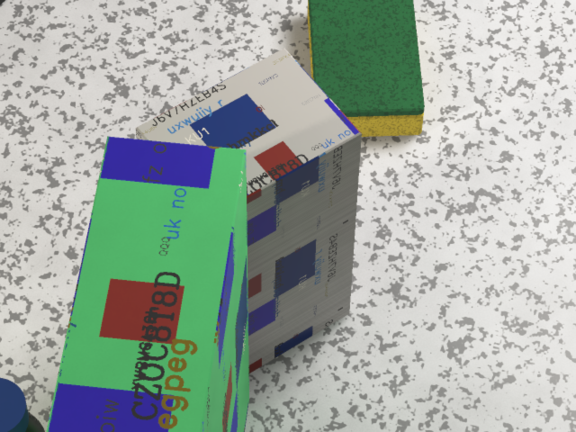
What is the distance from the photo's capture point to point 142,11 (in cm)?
117.6

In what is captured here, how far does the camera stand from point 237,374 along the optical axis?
0.922 metres

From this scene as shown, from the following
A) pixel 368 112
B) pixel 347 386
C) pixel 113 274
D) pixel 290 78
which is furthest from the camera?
pixel 368 112

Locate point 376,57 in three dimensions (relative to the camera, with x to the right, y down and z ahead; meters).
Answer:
(0.051, -0.091, 1.124)

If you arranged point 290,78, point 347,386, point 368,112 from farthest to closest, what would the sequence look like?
point 368,112 > point 347,386 > point 290,78

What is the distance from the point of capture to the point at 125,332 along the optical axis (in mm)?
791

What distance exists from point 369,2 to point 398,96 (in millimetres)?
72

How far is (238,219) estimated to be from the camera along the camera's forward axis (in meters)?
0.839

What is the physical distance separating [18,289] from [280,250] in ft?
0.588

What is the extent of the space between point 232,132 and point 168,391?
0.183 metres

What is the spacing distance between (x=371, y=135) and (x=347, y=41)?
0.057m

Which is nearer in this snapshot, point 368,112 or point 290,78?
point 290,78

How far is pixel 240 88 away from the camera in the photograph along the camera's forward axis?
93.6 centimetres

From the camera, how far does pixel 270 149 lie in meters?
0.916

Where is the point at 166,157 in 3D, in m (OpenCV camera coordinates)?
(-0.052, -0.025, 0.841)

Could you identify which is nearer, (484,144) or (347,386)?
(347,386)

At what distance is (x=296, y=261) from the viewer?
0.975 metres

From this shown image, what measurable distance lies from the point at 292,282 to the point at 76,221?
159 mm

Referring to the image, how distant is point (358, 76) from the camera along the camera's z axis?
111.6 cm

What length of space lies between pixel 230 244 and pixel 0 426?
14.5 cm

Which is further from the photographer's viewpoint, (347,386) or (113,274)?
(347,386)

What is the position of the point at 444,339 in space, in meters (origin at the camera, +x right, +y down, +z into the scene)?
(0.084, 0.066, 1.048)

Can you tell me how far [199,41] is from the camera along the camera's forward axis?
3.816ft
